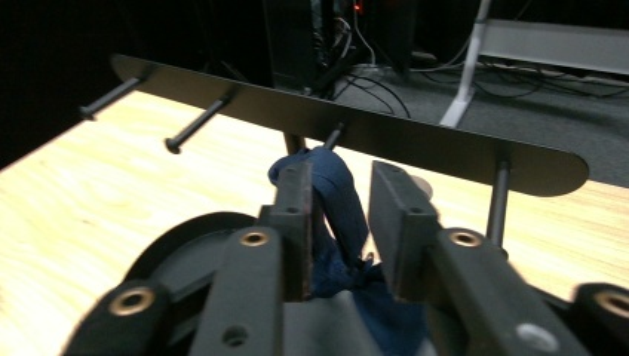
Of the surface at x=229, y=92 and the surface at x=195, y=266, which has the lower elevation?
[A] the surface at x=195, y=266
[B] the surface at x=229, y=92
[A] the surface at x=195, y=266
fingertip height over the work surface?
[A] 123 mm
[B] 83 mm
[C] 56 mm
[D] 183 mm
[D] 183 mm
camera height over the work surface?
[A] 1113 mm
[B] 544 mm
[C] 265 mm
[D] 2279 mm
[C] 265 mm
